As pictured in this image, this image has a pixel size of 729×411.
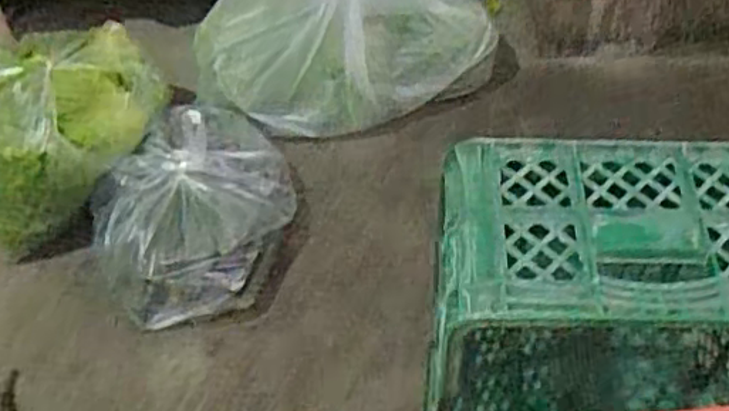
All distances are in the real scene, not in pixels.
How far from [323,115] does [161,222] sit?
414mm

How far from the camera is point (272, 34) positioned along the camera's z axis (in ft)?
4.731

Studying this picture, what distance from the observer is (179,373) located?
1.331m

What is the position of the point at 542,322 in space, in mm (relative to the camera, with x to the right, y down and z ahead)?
(137, 88, 615)

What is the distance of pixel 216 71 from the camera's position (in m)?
1.498

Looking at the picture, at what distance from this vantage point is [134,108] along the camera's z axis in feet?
4.348

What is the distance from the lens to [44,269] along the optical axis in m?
1.387

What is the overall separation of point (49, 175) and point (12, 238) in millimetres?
157

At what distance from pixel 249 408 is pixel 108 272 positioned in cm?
31.3

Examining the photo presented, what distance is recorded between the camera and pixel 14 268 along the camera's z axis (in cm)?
141.1

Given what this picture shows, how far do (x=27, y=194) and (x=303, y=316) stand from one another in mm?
480

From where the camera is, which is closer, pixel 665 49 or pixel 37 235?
pixel 37 235

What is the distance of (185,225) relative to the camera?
1314 millimetres

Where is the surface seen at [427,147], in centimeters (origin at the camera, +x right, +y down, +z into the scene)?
(13.5, -12.6, 168.7)

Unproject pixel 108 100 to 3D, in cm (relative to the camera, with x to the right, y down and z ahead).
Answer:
(-41.4, -17.5, 133.6)

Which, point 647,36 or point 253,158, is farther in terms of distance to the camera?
point 647,36

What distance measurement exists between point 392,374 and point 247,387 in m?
0.231

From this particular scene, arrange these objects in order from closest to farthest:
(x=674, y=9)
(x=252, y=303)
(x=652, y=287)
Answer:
(x=652, y=287)
(x=252, y=303)
(x=674, y=9)

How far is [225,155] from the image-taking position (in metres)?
1.401

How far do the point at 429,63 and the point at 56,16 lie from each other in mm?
826

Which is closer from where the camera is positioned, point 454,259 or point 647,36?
point 454,259

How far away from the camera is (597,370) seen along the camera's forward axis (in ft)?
3.038

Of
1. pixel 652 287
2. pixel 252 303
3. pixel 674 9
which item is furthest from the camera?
pixel 674 9
